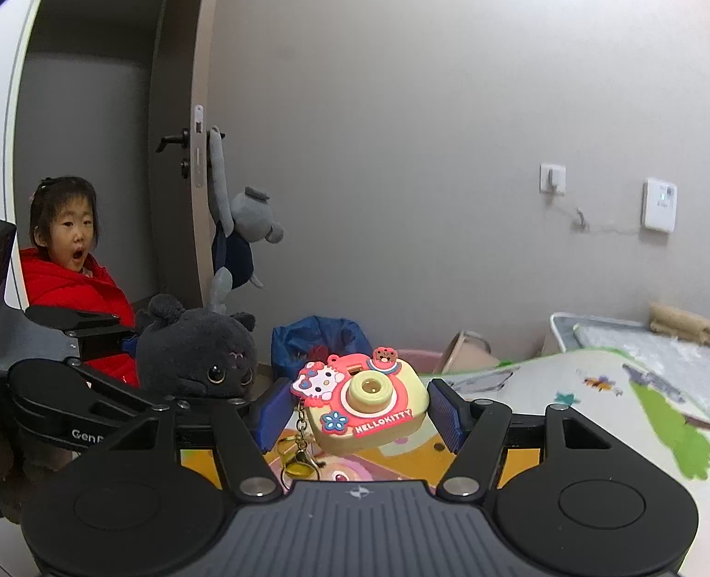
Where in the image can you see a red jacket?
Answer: (x=77, y=292)
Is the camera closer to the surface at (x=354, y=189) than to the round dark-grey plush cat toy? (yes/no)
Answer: no
